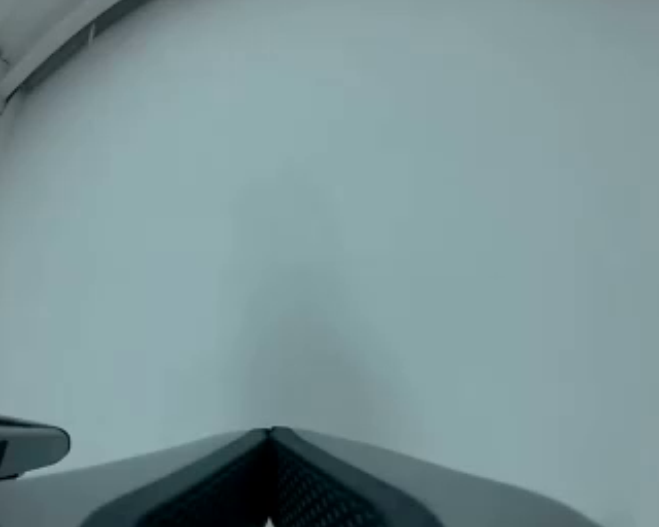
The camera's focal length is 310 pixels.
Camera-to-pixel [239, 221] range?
0.581 m.

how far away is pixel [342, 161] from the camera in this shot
0.562 m.

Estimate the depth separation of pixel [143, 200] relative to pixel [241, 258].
0.111 m.

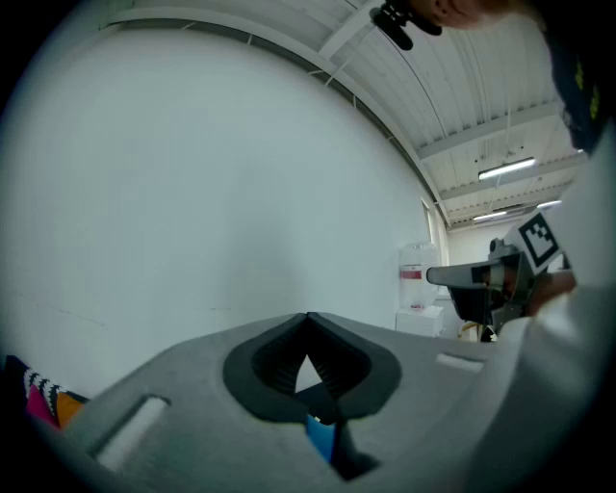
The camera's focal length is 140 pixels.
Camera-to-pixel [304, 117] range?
0.634 m.

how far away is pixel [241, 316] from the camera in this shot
0.365 m.

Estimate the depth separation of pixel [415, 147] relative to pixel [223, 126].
1.278 m.

